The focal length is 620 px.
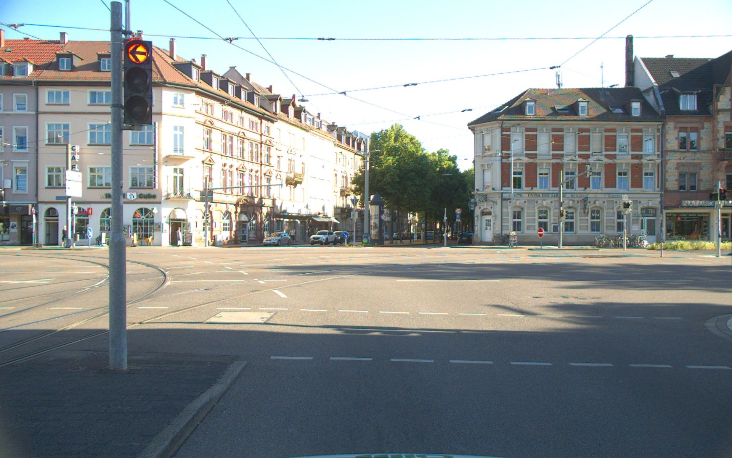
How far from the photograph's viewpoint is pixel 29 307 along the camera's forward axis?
10804 millimetres

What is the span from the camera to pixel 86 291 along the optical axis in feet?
45.4

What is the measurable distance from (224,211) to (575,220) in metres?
35.5

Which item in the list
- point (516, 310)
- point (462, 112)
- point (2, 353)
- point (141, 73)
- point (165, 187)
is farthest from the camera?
point (165, 187)

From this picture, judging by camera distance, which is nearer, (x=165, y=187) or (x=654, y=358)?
(x=654, y=358)

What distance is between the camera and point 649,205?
191 ft

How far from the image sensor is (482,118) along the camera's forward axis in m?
59.9

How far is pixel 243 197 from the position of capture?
224 feet

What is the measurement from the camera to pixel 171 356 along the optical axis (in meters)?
6.90

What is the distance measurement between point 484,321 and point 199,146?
54.0 metres

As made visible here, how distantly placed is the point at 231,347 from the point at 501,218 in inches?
2061

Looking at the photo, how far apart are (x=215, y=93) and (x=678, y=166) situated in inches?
1785

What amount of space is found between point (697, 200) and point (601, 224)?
8.50m

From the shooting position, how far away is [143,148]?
188 feet

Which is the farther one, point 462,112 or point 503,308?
point 462,112

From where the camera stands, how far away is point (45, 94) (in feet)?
187

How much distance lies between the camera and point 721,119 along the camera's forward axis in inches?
2271

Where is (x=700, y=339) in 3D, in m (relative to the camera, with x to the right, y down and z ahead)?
(4.64, 1.54, 8.70)

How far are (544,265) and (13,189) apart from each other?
52.2 m

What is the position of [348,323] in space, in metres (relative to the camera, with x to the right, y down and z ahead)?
(-0.37, 1.42, 9.42)

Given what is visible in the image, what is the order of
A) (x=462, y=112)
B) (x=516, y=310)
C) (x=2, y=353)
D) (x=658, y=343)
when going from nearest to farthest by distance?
(x=2, y=353) < (x=658, y=343) < (x=516, y=310) < (x=462, y=112)

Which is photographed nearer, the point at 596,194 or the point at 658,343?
the point at 658,343

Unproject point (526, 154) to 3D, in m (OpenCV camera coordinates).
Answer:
(14.56, -6.34, 57.94)
